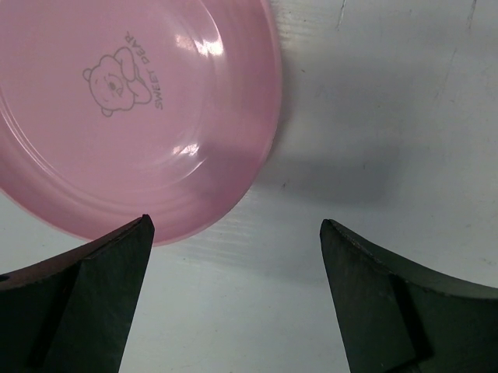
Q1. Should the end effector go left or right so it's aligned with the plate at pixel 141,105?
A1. left

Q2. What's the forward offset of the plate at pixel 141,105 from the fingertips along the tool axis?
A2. 80 millimeters

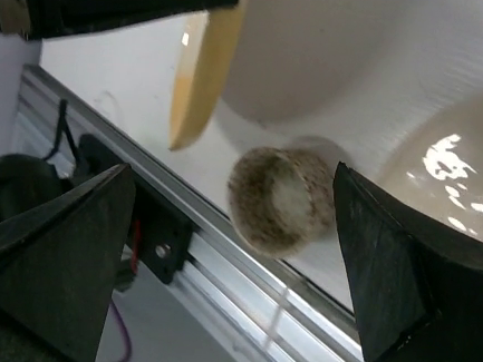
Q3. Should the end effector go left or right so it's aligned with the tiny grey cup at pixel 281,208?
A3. right

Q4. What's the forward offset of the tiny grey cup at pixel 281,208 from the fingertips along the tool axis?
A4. 76 millimeters

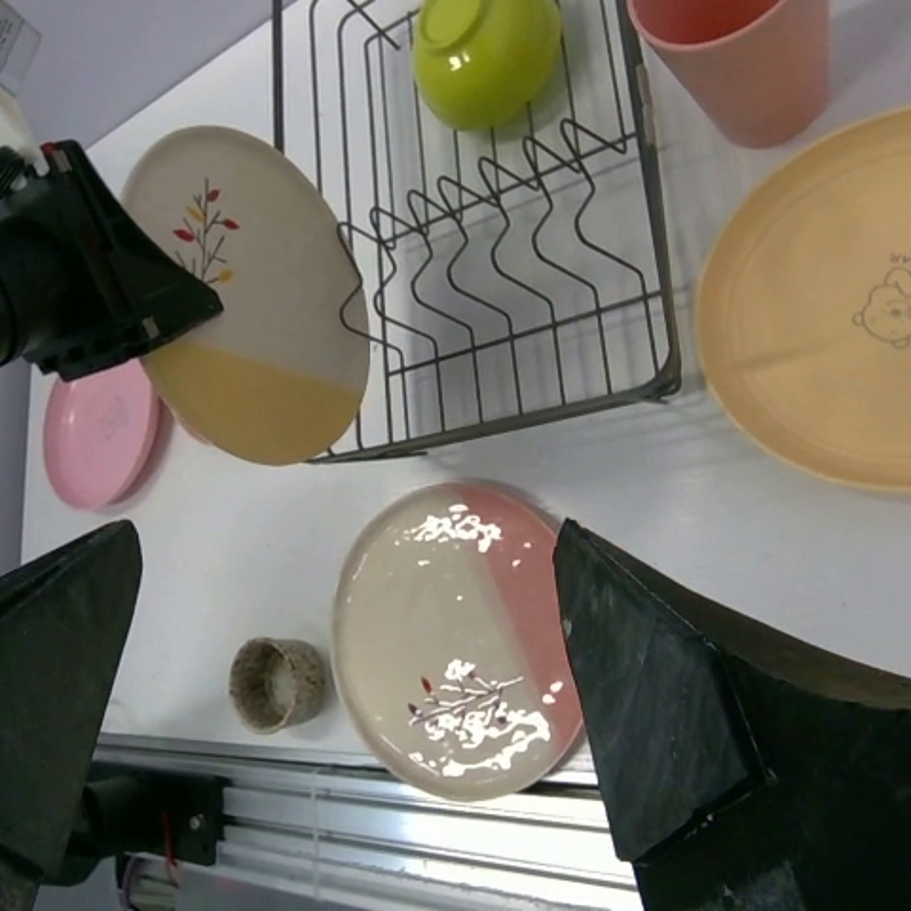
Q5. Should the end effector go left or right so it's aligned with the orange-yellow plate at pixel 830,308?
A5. right

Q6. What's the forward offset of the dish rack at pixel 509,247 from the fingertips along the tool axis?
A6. 373 millimeters

